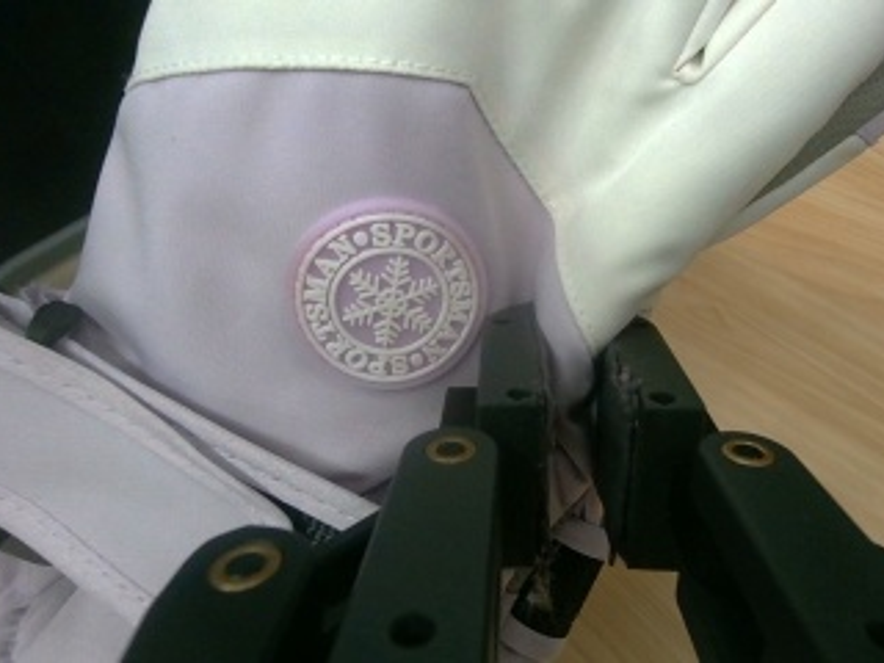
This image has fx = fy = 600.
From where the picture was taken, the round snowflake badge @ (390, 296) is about 9 centimeters away.
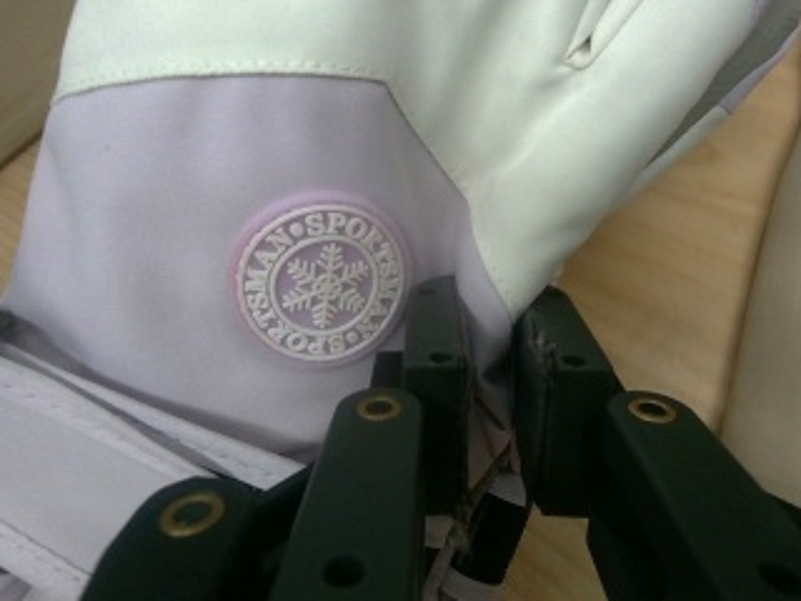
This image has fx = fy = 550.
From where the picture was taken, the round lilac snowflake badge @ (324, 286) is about 9 centimeters away.
